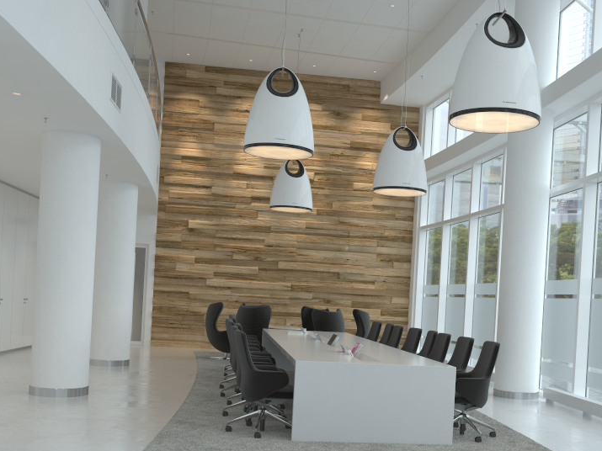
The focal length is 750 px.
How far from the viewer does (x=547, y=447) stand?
22.5 feet

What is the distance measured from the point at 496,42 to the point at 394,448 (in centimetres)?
382

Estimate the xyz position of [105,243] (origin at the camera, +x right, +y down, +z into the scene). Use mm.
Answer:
(-3242, 317, 12691)

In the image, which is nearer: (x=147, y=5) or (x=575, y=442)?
(x=575, y=442)

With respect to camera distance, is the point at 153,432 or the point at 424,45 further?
the point at 424,45

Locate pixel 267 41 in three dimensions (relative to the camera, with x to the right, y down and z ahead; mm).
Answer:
(-692, -3857, 16382)

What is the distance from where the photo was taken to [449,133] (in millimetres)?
16668

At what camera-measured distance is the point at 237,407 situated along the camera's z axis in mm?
8436

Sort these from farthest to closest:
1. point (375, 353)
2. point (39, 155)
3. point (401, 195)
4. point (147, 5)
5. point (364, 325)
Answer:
point (364, 325) > point (147, 5) > point (401, 195) > point (39, 155) > point (375, 353)

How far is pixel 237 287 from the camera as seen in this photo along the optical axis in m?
17.9

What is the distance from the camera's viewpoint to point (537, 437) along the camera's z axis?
7359mm

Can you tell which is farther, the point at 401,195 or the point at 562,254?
the point at 401,195

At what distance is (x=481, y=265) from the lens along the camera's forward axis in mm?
14537

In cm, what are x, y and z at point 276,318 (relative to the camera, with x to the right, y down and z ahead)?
(-59, 224, 1790)

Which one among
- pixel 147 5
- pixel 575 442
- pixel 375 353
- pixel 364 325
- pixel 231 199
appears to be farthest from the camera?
pixel 231 199

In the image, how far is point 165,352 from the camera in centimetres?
1607

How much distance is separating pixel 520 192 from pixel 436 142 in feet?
23.2

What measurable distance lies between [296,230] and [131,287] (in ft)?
19.7

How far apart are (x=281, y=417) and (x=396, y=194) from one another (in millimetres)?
5907

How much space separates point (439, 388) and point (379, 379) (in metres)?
0.58

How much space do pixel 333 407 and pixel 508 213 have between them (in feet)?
18.1

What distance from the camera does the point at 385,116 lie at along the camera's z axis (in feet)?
60.7

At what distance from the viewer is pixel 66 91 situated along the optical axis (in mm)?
7235
